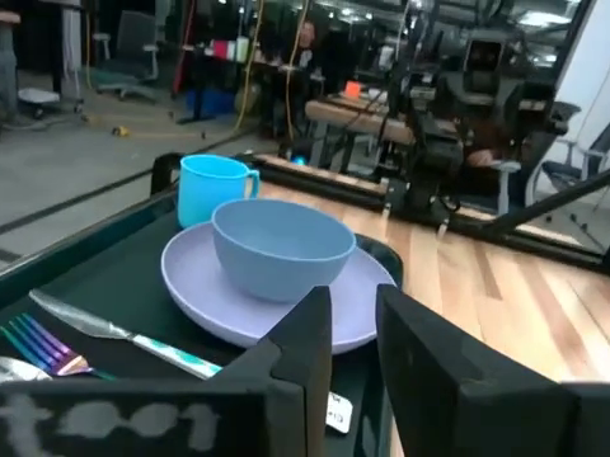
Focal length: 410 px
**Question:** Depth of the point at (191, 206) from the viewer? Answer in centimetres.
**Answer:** 53.8 cm

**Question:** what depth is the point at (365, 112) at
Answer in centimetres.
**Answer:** 205.5 cm

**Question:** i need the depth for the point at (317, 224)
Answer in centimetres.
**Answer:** 49.9 cm

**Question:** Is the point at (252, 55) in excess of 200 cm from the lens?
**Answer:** yes

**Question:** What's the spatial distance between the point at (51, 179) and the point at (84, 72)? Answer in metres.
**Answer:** 2.633 m

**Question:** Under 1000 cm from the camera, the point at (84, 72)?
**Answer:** yes

